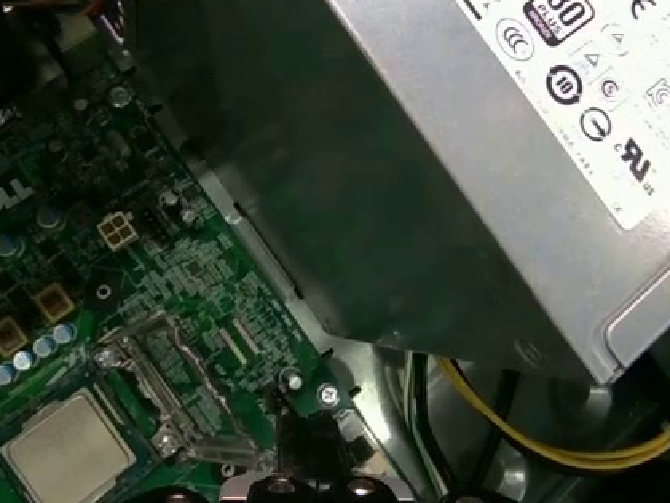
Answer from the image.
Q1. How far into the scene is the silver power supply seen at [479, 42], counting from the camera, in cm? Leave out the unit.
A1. 10.2

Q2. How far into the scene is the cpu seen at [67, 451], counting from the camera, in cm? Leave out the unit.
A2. 20.5

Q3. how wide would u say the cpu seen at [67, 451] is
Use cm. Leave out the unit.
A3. 3.3

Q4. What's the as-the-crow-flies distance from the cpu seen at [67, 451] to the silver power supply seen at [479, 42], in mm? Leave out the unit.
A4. 180

